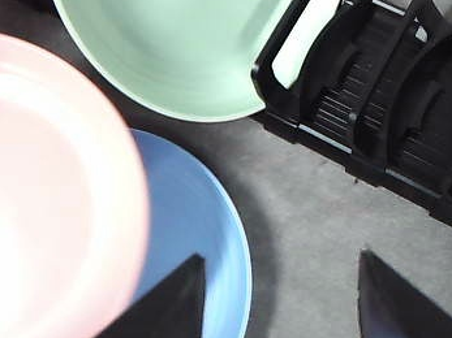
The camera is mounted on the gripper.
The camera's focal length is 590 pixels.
the blue plate @ (194, 212) distance along gripper axis: 22.4 cm
the blue plate @ (194, 212) offset left or right of the jaws: 5.4 cm to the left
fingertip-to-pink plate @ (0, 225) lateral offset: 14.0 cm to the left
remaining stroke from the jaw tips to the pink plate @ (0, 225): 15.4 cm
gripper advance needed to reach the black dish rack @ (443, 120): 25.0 cm
TCP lateral offset to the black dish rack @ (443, 120): 10.6 cm to the right
